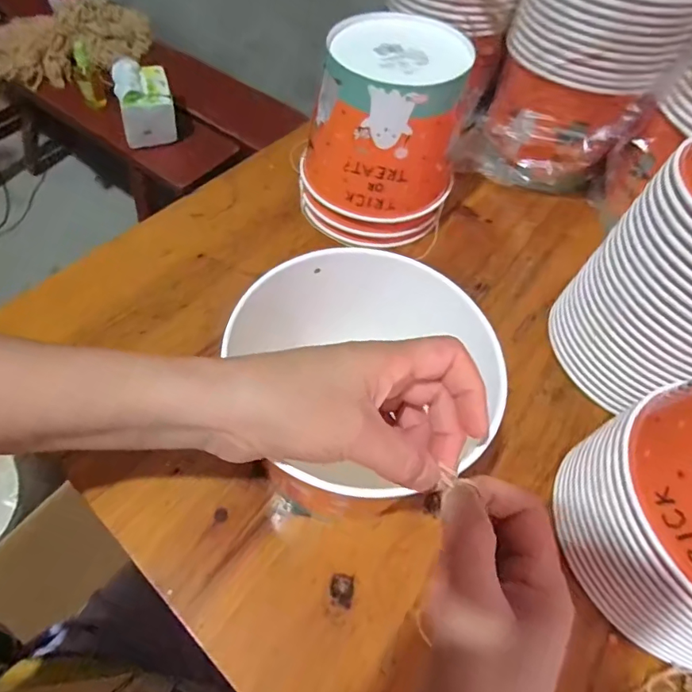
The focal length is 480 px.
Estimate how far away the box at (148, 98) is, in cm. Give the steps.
Endpoints: (127, 57), (150, 148)
Real size ≈ 17.8 cm
Size in the image = √((150 − 127)² + (148 − 57)²) = 94 px
Depth = focal length × real size / size in the image = 480 × 17.8 / 94 = 90.9 cm
